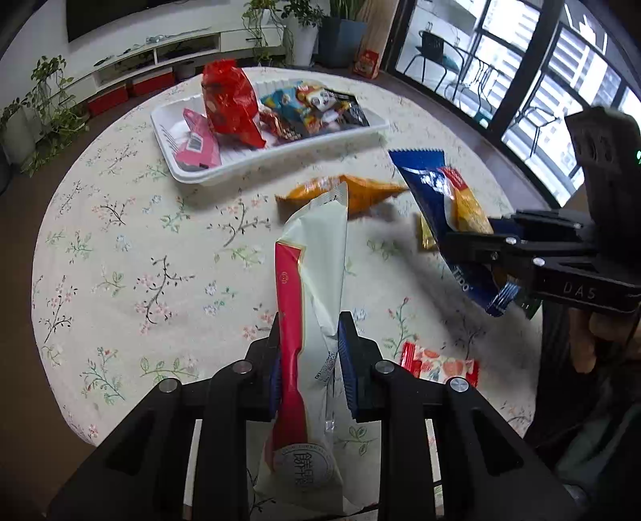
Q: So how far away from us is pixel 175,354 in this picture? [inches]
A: It's roughly 5.7 in from the lens.
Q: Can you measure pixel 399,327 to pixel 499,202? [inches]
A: About 11.6 in, straight-line.
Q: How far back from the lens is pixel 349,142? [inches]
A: That's 11.7 in.
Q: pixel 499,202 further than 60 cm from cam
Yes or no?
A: No.
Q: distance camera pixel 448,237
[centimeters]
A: Depth: 13.5 cm.
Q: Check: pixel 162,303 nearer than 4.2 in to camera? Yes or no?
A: No.
